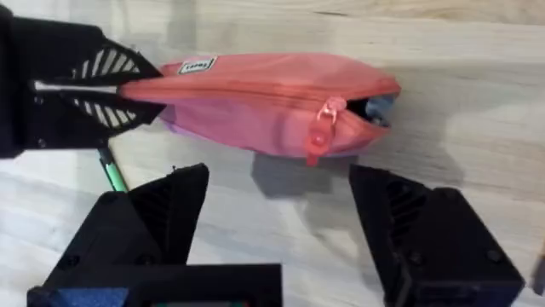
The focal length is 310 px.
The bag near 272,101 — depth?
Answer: About 223 millimeters.
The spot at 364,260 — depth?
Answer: About 304 millimeters.
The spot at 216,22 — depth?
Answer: About 316 millimeters.
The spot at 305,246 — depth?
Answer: About 319 millimeters.
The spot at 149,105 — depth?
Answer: About 256 millimeters.
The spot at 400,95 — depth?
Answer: About 277 millimeters.
